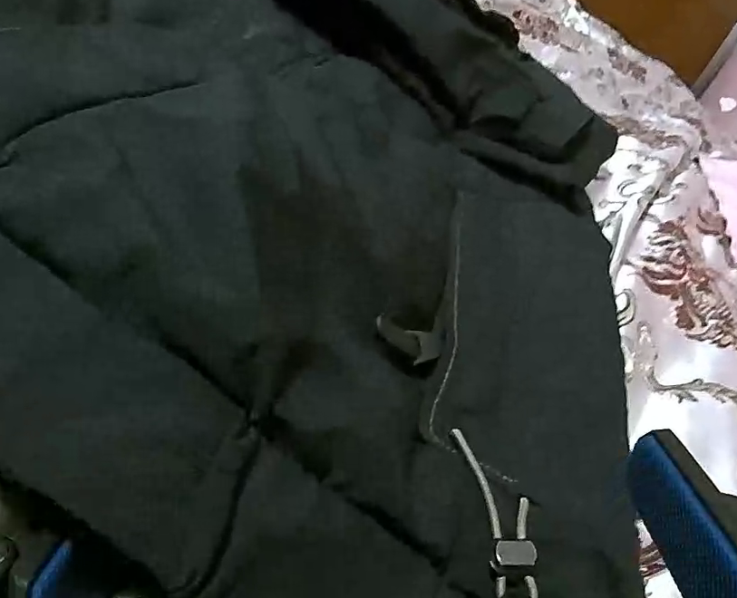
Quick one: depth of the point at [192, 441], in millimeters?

89

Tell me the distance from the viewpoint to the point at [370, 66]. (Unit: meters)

0.364

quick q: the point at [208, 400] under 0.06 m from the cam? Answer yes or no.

No.

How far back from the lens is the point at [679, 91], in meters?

1.209

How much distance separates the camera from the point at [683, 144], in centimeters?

71.8

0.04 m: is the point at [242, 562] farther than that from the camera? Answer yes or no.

Yes.

